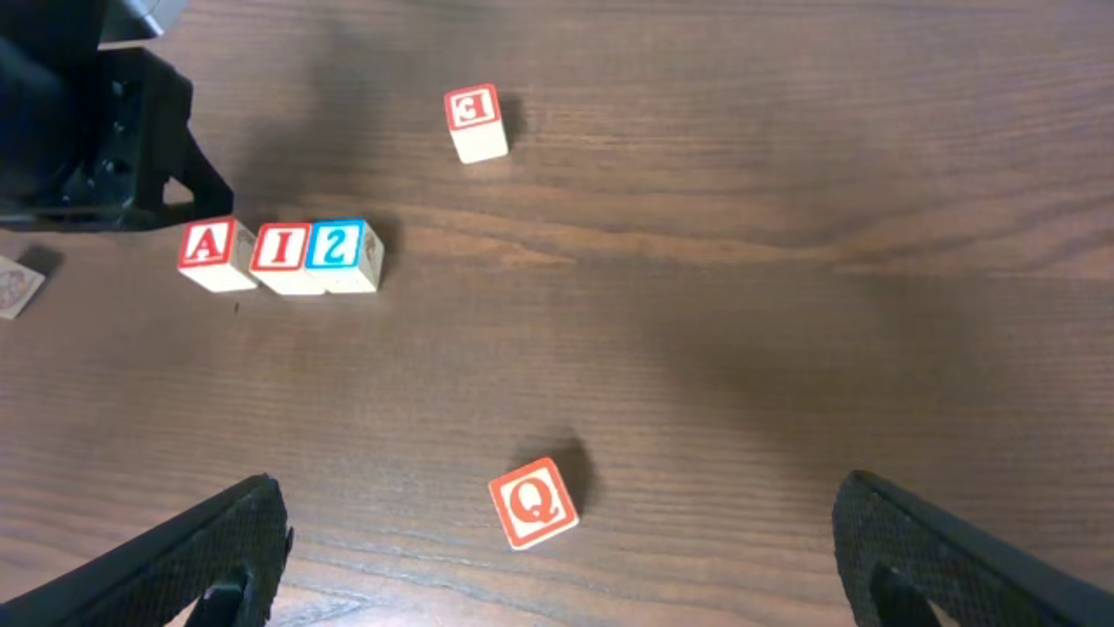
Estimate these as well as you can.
1. If only the left half of the picture were kept, would the pale block located at (345, 244) be cropped out?
no
2. If objects were handed over in order from the top of the image to the bottom, which of the pale block located at (345, 244) or the cube located at (474, 112) would be handed over first?
the cube
3. Sliding a ruler held flat across the picture from its bottom edge upward, which of the cube located at (474, 112) or the pale block located at (345, 244) does the ruler reach first?
the pale block
4. In photo terms, if a rope tied to the pale block located at (345, 244) is pulled rightwards, does the pale block located at (345, 244) move toward the centre or away from the centre?
toward the centre
